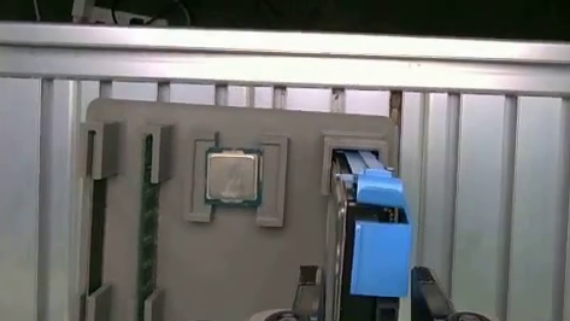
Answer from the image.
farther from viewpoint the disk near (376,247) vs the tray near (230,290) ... tray
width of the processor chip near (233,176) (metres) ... 0.04
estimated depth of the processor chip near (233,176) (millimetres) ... 307
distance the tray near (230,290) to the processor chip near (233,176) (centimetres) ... 8
